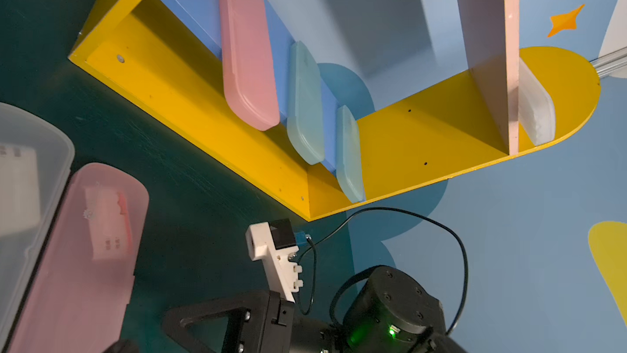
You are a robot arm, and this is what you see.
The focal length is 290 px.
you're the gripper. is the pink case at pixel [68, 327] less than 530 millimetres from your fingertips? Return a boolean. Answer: True
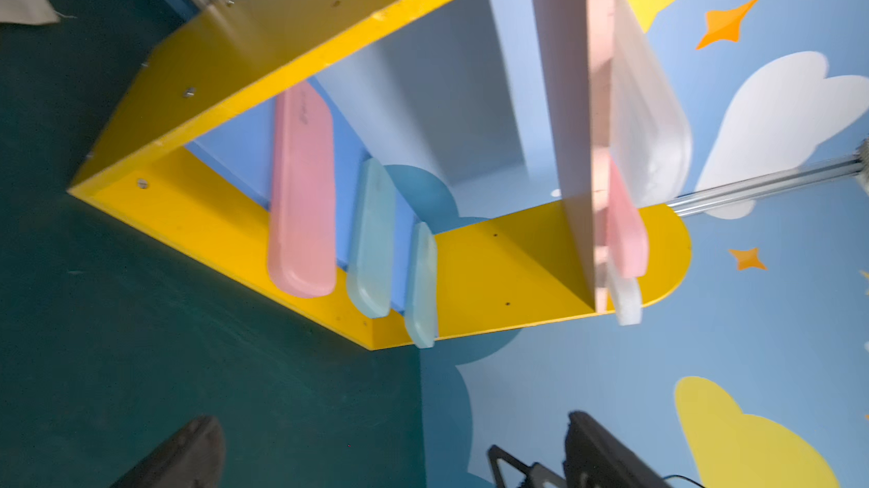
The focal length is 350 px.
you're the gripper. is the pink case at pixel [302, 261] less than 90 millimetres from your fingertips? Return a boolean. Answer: False
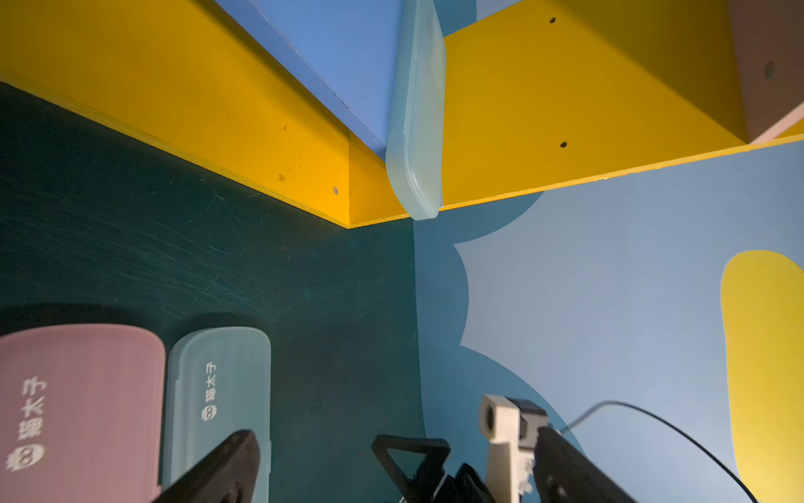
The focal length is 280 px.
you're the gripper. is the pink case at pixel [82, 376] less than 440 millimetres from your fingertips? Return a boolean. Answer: True
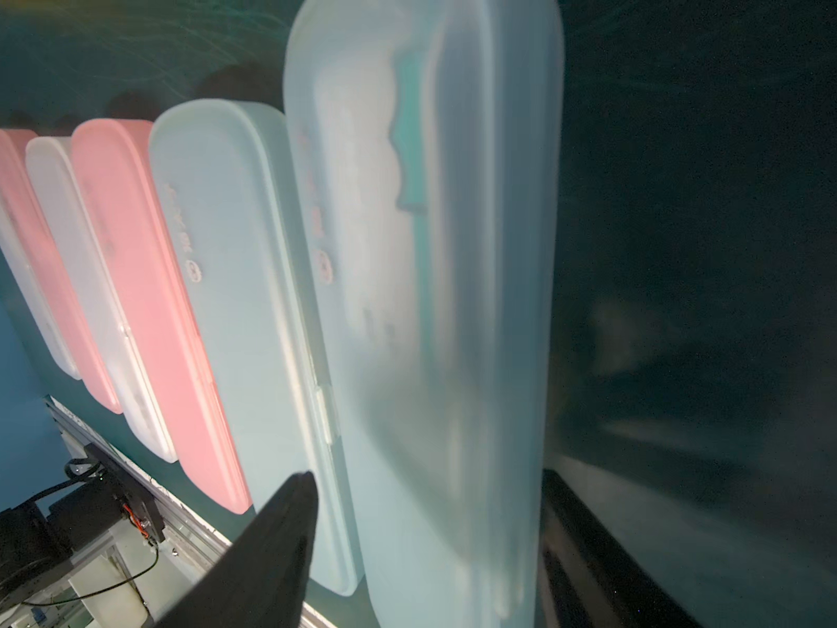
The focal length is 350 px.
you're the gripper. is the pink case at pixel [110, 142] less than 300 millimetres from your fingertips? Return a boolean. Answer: True
